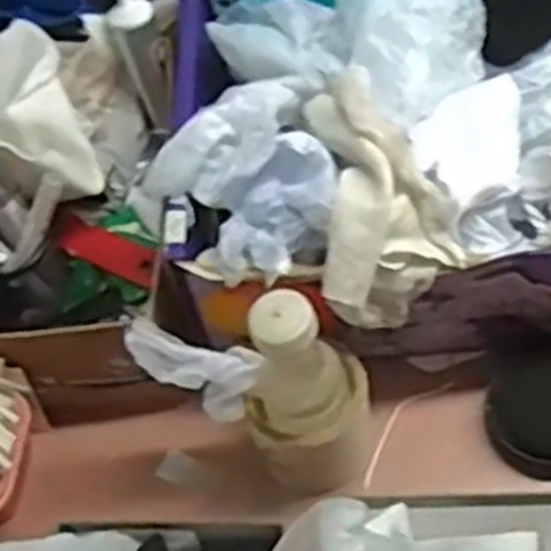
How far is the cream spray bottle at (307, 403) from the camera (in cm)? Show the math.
Edges: (300, 293), (300, 492)
Real span: about 13.4 cm
Apparent span = 492 - 293 = 199 px
Focal length: about 980 px
Depth = focal length * real span / apparent span = 980 * 13.4 / 199 = 66.0 cm
